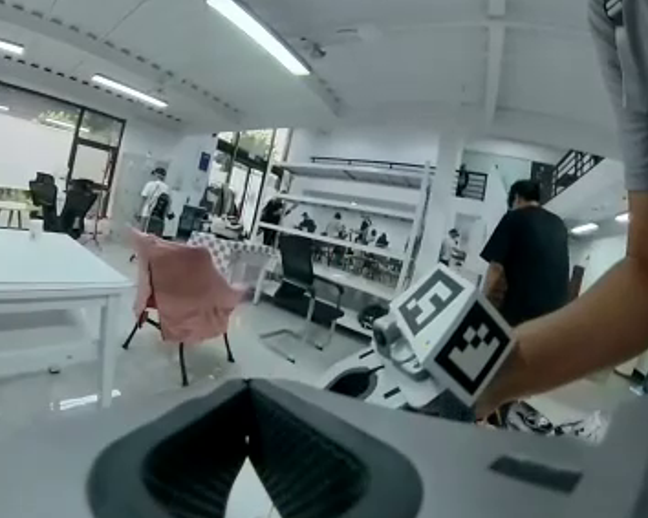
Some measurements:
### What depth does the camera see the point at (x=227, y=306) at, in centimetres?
About 152.8 cm.

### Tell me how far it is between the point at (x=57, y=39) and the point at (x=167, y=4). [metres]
Around 1.391 m, point to point.

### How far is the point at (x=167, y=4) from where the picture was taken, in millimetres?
1566 mm from the camera.

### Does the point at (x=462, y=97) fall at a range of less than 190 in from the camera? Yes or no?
Yes

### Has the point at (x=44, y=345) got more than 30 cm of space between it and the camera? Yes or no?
Yes

